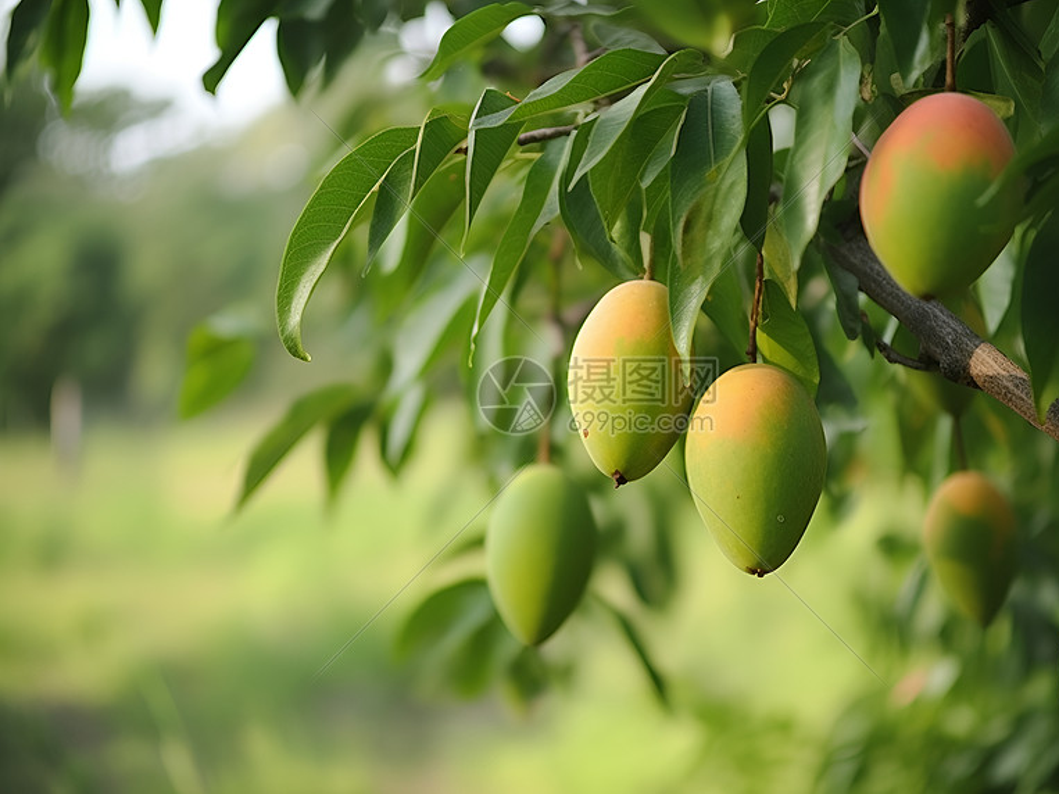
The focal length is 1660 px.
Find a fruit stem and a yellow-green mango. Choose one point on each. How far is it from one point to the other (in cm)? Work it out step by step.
Fruit stem: at (755, 311), depth ≈ 93.8 cm
Yellow-green mango: at (757, 464), depth ≈ 90.5 cm
Difference across the image ≈ 8.5 cm
Depth difference = 93.8 − 90.5 = 3.3 cm
Straight-line distance = √(difference across the image² + depth difference²) = √(8.5² + 3.3²) = 9.1 cm
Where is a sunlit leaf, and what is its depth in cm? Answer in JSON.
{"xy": [329, 225], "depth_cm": 92.4}
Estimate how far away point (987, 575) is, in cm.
125.9
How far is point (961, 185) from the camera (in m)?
0.82
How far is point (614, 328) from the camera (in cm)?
94.0
